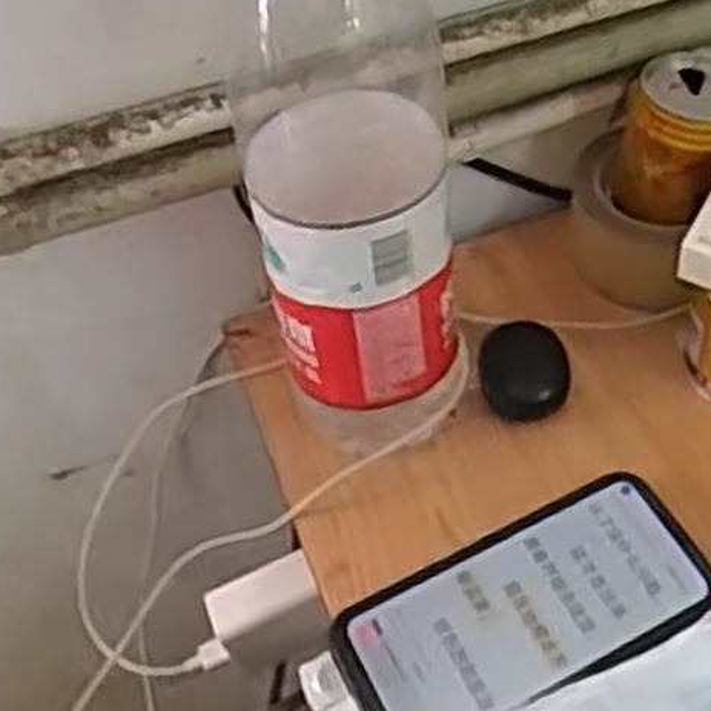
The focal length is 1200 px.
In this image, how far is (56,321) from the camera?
0.661m

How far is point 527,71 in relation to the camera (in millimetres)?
630

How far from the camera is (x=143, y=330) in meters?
0.703

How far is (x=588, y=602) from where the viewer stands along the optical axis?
0.549m

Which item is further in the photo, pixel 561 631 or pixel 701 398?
pixel 701 398

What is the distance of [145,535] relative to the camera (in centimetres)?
83.3

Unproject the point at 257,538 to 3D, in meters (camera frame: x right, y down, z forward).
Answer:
(-0.049, 0.092, 0.641)

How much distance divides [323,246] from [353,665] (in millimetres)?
189

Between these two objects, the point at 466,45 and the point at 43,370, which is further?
the point at 43,370

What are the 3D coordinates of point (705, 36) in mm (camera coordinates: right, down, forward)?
(198, -180, 652)

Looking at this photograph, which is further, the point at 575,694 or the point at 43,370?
the point at 43,370

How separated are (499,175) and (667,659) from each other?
348 mm

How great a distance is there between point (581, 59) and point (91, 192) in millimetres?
266

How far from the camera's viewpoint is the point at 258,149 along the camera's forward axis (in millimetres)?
547

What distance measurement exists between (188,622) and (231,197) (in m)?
0.223

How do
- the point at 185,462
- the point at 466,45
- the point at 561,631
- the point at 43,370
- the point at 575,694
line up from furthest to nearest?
the point at 185,462
the point at 43,370
the point at 466,45
the point at 561,631
the point at 575,694

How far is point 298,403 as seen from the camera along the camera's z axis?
0.670m

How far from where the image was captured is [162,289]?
67.5 centimetres

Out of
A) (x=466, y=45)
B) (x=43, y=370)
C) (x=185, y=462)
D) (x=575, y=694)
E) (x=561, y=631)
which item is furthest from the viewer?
(x=185, y=462)

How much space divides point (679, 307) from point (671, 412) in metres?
0.061

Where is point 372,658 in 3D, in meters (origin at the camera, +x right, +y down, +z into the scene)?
(0.009, 0.131, 0.548)

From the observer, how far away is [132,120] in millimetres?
568

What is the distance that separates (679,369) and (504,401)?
97 millimetres
